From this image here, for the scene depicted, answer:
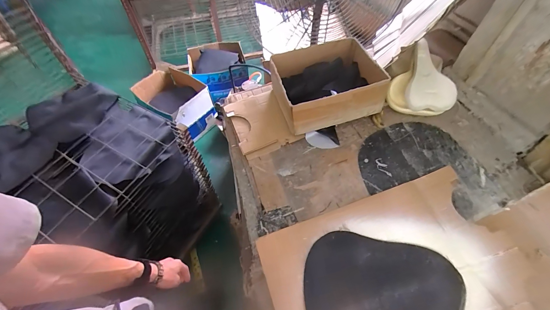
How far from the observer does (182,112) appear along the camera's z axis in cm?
167.0

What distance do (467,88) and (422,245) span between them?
24.25 inches

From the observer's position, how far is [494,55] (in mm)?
811

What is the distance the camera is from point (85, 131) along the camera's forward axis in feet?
3.072

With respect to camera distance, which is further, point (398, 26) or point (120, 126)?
point (398, 26)

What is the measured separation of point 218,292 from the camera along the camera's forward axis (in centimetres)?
135.0

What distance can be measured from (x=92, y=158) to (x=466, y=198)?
1.194 metres

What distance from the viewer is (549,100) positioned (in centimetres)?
72.5

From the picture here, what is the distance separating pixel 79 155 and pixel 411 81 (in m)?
1.174

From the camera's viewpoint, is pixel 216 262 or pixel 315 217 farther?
pixel 216 262

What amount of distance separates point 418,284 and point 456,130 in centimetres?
53.8

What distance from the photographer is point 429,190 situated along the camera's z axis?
2.422 ft

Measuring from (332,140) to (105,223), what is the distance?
77.4cm

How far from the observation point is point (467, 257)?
0.630 m

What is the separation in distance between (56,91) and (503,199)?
1.805m

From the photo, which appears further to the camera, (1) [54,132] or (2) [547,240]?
(1) [54,132]

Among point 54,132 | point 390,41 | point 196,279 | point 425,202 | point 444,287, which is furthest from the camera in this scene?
point 196,279

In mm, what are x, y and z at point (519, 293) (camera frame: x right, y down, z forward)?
(558, 315, 585)

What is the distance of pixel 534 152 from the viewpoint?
76.9 cm

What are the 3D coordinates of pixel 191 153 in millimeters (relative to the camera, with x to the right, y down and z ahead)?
(-340, -5, 1046)

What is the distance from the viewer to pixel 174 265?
0.634 metres

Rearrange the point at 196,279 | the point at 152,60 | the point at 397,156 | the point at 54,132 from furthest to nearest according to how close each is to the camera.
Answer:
the point at 152,60 > the point at 196,279 > the point at 54,132 > the point at 397,156

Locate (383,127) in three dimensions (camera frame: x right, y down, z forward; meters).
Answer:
(0.373, -0.095, 0.882)
